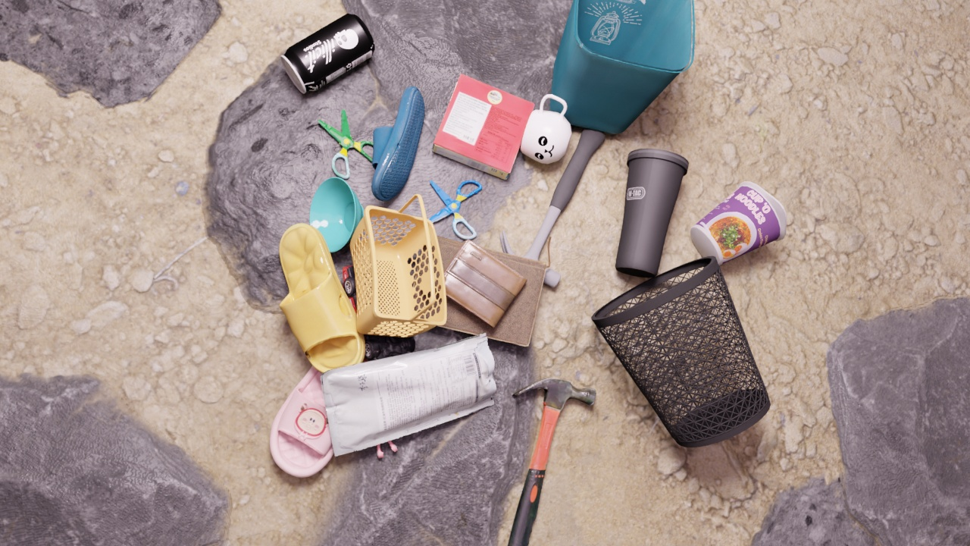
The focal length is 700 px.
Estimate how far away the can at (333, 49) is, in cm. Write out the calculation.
Opposite edges: (289, 77), (369, 30)
Actual size across the view ≈ 15.8 cm
Apparent size = √((369 - 289)² + (77 - 30)²) = 93 px
Distance from the camera = focal length × actual size / apparent size = 700 × 15.8 / 93 = 118.9 cm
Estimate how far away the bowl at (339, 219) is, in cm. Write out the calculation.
Opposite edges: (317, 188), (351, 236)
Actual size across the view ≈ 9.5 cm
Apparent size = √((351 - 317)² + (236 - 188)²) = 59 px
Distance from the camera = focal length × actual size / apparent size = 700 × 9.5 / 59 = 112.7 cm
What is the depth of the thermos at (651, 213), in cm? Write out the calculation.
Opposite edges: (658, 149), (643, 277)
Actual size across the view ≈ 22.4 cm
Apparent size = √((658 - 643)² + (277 - 149)²) = 129 px
Distance from the camera = focal length × actual size / apparent size = 700 × 22.4 / 129 = 121.6 cm
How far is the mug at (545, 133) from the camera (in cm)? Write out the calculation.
Opposite edges: (560, 97), (538, 162)
Actual size across the view ≈ 11.9 cm
Apparent size = √((560 - 538)² + (162 - 97)²) = 69 px
Distance from the camera = focal length × actual size / apparent size = 700 × 11.9 / 69 = 120.7 cm
